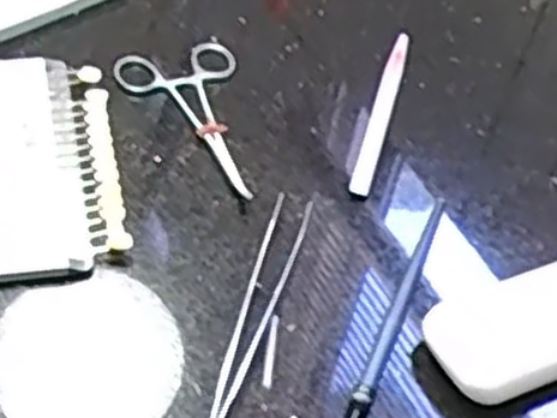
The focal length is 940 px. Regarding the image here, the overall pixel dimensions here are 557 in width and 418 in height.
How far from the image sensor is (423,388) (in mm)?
405

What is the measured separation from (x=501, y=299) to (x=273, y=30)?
0.723ft

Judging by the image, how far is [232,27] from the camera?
551 millimetres

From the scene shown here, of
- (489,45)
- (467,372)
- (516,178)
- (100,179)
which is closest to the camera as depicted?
(467,372)

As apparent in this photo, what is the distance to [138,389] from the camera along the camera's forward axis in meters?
0.712

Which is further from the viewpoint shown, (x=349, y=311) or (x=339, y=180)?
(x=339, y=180)

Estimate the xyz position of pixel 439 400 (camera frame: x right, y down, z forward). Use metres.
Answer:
(0.067, 0.080, 0.401)

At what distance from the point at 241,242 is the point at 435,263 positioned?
0.088 m

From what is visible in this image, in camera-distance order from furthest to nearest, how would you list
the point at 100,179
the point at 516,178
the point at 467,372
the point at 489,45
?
the point at 489,45
the point at 516,178
the point at 100,179
the point at 467,372

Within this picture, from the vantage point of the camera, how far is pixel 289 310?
1.371 feet

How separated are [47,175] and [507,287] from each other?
21.7cm

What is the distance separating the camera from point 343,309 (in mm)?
424

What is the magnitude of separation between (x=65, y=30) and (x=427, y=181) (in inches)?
9.05

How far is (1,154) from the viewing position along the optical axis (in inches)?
17.59

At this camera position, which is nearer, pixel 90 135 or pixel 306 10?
pixel 90 135

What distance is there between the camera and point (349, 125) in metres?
0.509

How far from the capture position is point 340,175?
0.480 metres

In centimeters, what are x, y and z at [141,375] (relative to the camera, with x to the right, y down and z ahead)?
(-10.4, 12.6, 70.7)

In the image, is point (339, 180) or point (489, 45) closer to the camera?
point (339, 180)

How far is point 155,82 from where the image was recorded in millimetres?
508

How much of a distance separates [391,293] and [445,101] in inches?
5.79

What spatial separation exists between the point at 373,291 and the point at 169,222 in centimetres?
9.9

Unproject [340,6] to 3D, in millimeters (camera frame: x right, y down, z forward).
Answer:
(37, -124, 586)
